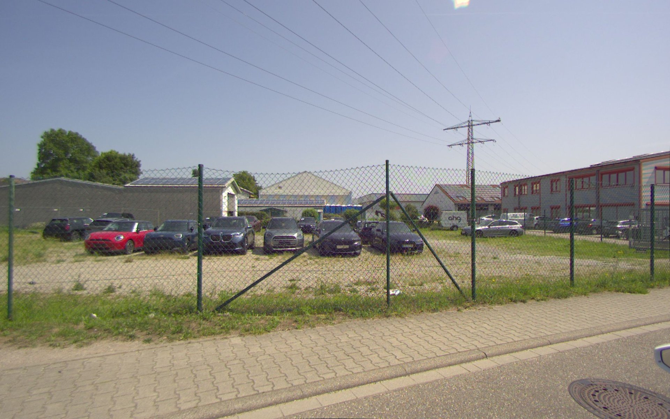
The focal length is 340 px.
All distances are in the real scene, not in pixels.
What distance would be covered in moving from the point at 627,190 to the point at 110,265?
41282 mm

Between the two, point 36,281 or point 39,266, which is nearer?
point 36,281

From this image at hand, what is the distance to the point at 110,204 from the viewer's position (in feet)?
118

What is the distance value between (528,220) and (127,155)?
3076 inches

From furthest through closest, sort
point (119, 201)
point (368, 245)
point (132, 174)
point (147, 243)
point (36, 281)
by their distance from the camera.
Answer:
1. point (132, 174)
2. point (119, 201)
3. point (368, 245)
4. point (147, 243)
5. point (36, 281)

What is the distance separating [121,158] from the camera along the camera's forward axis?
75.9 meters

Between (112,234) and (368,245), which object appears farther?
(368,245)

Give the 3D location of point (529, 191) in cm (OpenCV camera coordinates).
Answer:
(2625, -273, 4702)

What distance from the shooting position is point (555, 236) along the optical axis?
23.7 meters

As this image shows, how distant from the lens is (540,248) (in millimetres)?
18112

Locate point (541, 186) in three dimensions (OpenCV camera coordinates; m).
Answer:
(26.51, -3.24, 44.80)

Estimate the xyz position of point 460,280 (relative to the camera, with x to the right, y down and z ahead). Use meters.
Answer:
(3.40, 1.82, 9.52)

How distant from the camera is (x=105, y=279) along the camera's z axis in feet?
28.8

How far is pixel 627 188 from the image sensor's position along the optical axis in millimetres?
32759

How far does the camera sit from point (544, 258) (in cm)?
1413

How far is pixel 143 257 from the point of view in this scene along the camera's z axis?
13363 mm

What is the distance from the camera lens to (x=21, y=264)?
11.6m

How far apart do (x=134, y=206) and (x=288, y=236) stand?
28.5 meters

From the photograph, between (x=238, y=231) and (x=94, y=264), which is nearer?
(x=94, y=264)

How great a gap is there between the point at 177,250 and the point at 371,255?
29.0 feet

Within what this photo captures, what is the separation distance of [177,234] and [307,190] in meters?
61.1

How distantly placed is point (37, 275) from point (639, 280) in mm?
14356

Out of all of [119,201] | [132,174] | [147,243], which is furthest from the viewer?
[132,174]
